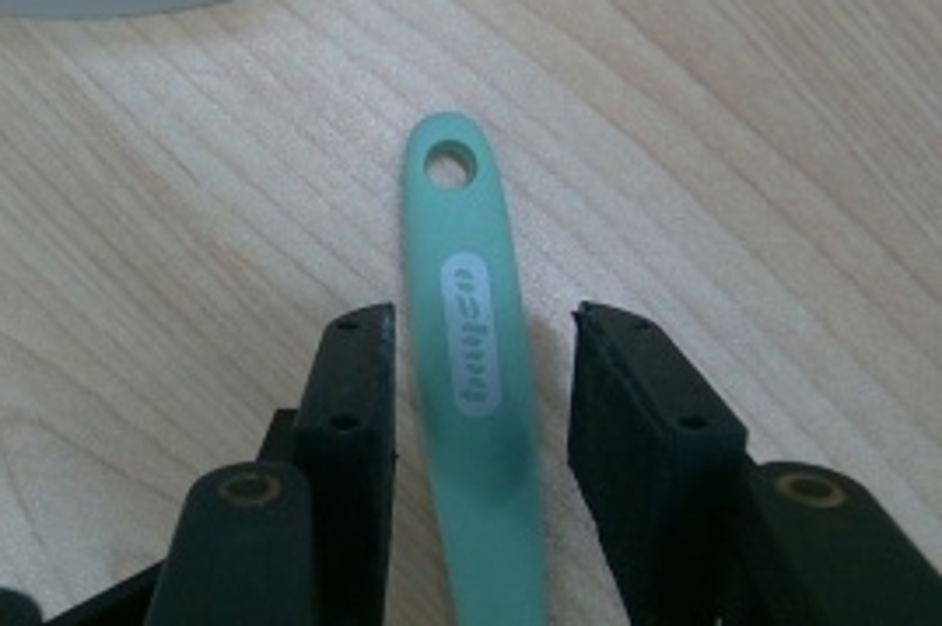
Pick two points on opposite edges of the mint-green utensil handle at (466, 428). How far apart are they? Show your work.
Actual span: about 1.6 cm
Opposite edges: (427, 434), (534, 420)
Span in the image = sqrt((534 - 427)^2 + (434 - 420)^2) = 108 px
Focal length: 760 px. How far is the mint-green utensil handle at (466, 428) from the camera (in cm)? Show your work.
Distance from the camera = focal length * actual span / span in the image = 760 * 1.6 / 108 = 11.3 cm
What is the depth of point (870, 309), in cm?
12.4
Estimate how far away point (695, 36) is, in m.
0.125
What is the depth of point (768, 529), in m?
0.064
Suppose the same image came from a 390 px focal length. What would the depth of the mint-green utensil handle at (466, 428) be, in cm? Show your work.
Distance from the camera = focal length * actual span / span in the image = 390 * 1.6 / 108 = 5.8 cm
